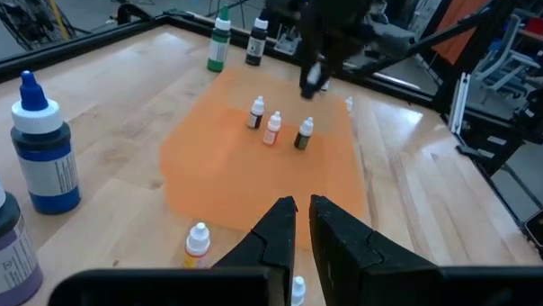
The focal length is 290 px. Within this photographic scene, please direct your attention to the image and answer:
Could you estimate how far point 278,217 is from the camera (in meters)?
0.08

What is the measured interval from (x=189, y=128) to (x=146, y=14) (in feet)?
1.38

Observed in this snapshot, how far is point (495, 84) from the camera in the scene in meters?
3.30

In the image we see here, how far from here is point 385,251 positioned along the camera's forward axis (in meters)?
0.06

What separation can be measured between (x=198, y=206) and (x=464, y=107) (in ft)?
2.17

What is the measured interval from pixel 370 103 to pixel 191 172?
0.48 m

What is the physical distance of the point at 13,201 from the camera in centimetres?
17.0

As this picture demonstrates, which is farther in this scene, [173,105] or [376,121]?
[376,121]

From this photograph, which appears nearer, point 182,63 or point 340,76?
point 182,63

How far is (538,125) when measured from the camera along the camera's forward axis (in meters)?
0.71

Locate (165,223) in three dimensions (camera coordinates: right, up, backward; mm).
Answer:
(-98, -65, -269)

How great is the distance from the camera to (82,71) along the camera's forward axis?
1.456ft

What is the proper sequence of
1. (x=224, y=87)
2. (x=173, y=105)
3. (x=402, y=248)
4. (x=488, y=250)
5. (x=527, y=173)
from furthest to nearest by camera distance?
(x=527, y=173) → (x=224, y=87) → (x=173, y=105) → (x=488, y=250) → (x=402, y=248)

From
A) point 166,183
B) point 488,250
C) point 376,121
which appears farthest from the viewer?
point 376,121

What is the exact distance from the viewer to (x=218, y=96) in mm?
494

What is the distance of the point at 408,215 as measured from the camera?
0.37 m

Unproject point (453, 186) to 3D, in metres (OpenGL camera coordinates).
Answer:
(0.289, -0.054, -0.457)

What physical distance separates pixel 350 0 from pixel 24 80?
28.1cm

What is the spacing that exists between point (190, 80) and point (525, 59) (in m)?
3.97

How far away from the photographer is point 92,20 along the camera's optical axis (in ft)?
9.61

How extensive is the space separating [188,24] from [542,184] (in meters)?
2.93

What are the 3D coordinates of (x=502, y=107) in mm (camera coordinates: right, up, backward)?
(2539, 498, -3145)

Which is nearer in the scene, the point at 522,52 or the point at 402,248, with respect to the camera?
the point at 402,248
